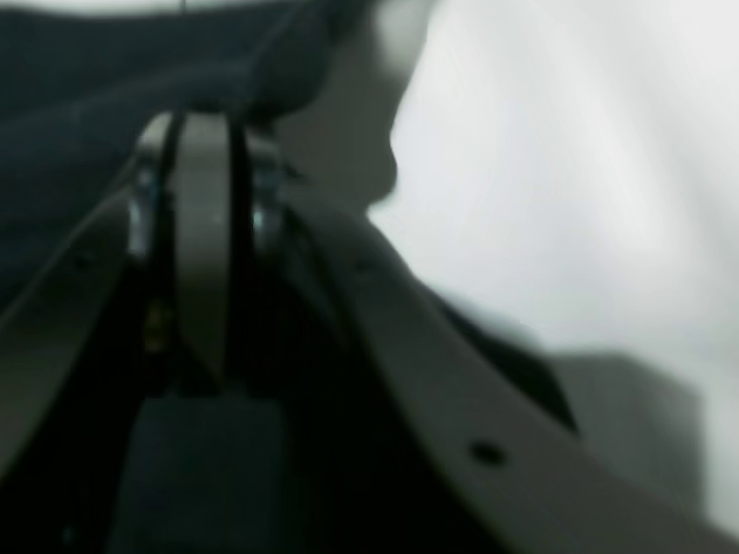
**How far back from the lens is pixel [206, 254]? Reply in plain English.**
In camera coordinates, pixel [206, 254] has a depth of 3.6 in.

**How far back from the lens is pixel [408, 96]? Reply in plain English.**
In camera coordinates, pixel [408, 96] has a depth of 6.7 in.

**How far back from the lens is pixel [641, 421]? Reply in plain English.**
In camera coordinates, pixel [641, 421] has a depth of 6.3 in.

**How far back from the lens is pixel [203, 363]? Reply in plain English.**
In camera coordinates, pixel [203, 363] has a depth of 3.7 in.

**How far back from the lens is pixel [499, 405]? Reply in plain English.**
In camera coordinates, pixel [499, 405] has a depth of 2.7 in.

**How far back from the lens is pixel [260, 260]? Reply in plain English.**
In camera coordinates, pixel [260, 260] has a depth of 3.7 in.

